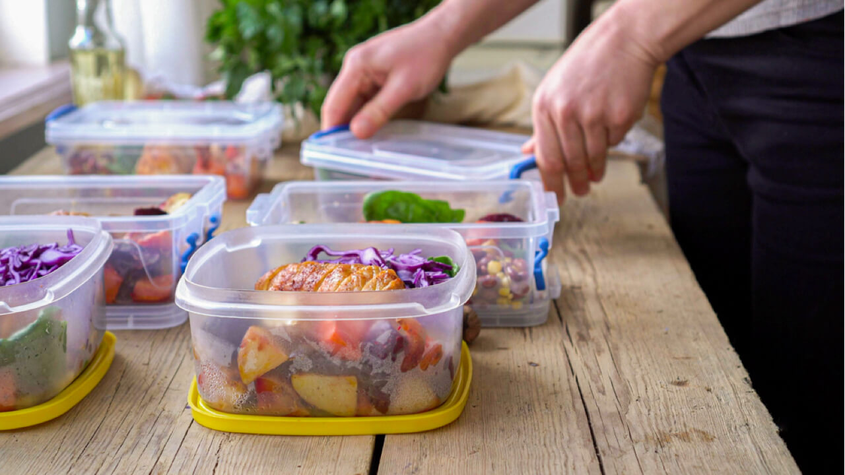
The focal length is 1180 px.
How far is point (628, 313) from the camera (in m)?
0.83
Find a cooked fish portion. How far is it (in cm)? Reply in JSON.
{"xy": [329, 278], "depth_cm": 67.3}
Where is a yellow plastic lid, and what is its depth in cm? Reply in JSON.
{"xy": [340, 423], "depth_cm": 65.9}
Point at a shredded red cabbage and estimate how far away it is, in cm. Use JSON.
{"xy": [389, 260], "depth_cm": 71.6}
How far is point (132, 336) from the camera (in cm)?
79.0
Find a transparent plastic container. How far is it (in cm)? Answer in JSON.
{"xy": [488, 241], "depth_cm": 79.7}
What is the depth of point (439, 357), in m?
0.66
